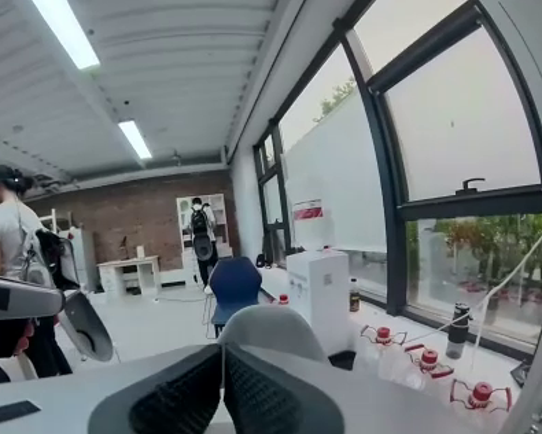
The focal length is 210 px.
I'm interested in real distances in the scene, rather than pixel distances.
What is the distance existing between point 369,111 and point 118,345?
302.3 centimetres

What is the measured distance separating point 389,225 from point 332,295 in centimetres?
58.8

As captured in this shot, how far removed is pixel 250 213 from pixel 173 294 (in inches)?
83.07

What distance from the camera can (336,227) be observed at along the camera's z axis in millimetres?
2048

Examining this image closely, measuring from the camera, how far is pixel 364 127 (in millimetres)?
1543

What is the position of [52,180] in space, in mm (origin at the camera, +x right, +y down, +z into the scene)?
(-4604, -956, 2963)

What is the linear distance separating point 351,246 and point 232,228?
3.031 metres

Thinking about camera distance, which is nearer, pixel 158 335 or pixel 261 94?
pixel 158 335

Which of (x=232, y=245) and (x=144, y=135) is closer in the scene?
(x=144, y=135)

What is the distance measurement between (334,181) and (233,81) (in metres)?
1.781

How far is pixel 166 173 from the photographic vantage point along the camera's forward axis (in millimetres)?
4071

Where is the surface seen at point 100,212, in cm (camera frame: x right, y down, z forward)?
(-364.5, -19.0, 356.1)

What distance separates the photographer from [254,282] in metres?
1.732

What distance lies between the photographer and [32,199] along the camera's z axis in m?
2.928

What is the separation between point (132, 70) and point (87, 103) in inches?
33.09

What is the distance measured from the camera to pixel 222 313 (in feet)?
4.899

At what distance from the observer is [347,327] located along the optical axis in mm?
1239

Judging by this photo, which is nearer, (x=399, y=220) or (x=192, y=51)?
(x=399, y=220)

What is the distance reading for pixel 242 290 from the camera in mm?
1706

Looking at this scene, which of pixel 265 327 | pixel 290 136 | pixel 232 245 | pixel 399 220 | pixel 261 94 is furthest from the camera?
pixel 232 245

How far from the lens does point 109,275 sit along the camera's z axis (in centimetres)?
315.1

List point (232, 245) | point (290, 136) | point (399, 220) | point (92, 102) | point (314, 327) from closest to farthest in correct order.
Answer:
point (314, 327) → point (399, 220) → point (92, 102) → point (290, 136) → point (232, 245)

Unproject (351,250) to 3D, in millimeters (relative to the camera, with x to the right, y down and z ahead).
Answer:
(746, 295, 1890)
